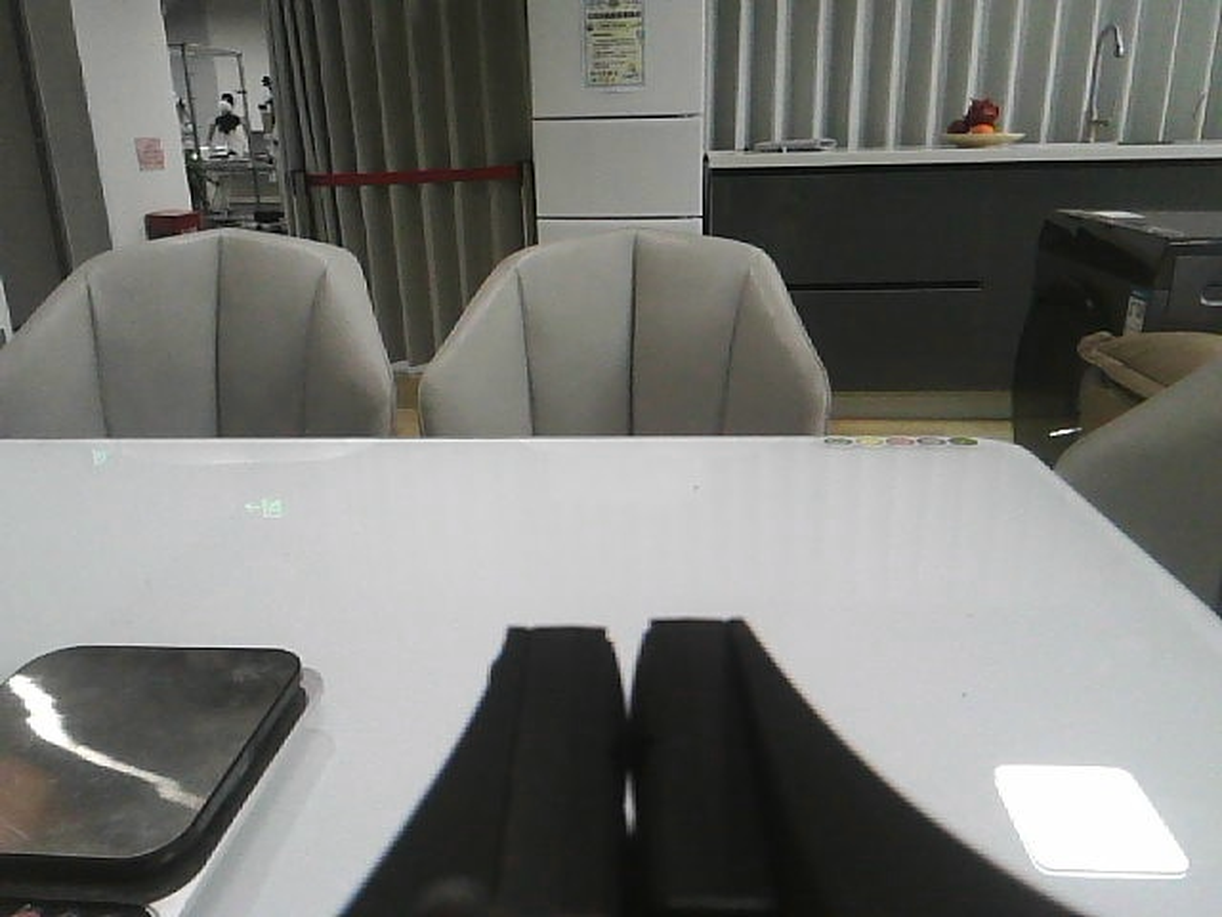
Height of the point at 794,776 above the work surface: 21.9 centimetres
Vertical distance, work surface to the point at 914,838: 22.0 centimetres
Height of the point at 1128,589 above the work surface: 0.0 centimetres
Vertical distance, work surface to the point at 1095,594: 0.0 centimetres
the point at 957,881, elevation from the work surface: 22.2 centimetres
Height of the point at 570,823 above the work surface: 21.8 centimetres
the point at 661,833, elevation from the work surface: 21.4 centimetres
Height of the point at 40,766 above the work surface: 3.9 centimetres
